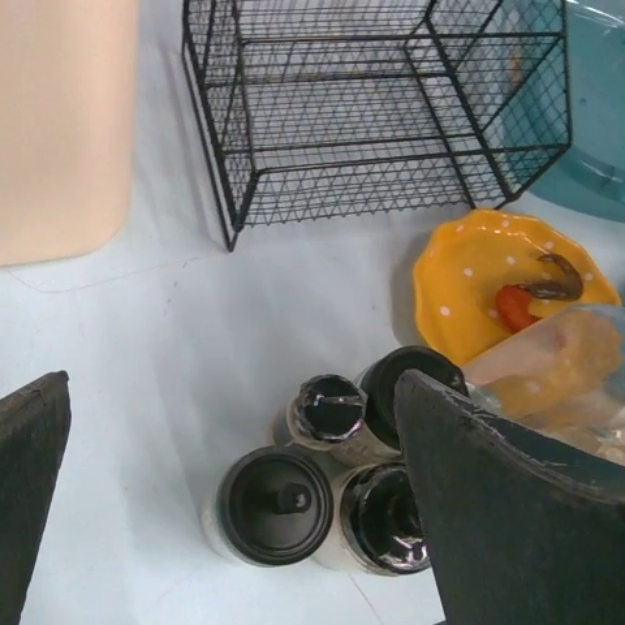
Operator: Should a gripper that must stay clear of the black cap at (272, 494) avoid moving right from the bottle at (580, 374), as seen by the camera?
Robot: No
Operator: If the image were spun a whole turn in its own plane, would the black cap at (272, 494) lie to the left or right of the black-lidded jar at (373, 448)?
Robot: Left
Operator: Seen from the camera, is the motion left or right when the hand shifts sideways from where the black-lidded jar at (373, 448) is to where the bottle at (580, 374) is?
Robot: Right
Operator: Suppose the gripper picks items starting from the bottom of the frame and working up. Which of the bottle at (580, 374) or the black cap at (272, 494) does it pick first?
Robot: The black cap
